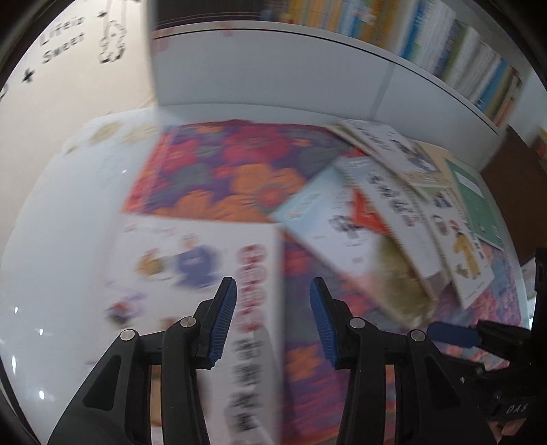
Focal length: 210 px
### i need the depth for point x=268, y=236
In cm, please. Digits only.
18.9

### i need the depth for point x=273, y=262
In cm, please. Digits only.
18.0

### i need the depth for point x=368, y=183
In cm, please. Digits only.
25.5

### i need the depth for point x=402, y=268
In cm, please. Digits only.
20.3

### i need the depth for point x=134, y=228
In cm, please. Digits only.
18.0

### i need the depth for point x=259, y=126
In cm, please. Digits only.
32.6

